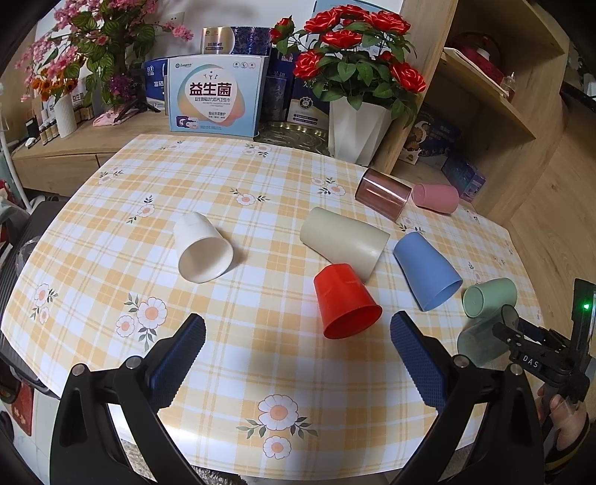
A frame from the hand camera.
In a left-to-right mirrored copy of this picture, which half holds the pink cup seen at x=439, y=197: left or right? left
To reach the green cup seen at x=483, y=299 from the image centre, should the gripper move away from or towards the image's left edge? away from
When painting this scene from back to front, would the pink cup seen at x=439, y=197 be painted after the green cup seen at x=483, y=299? no
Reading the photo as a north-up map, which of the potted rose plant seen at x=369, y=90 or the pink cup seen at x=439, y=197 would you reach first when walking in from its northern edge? the potted rose plant
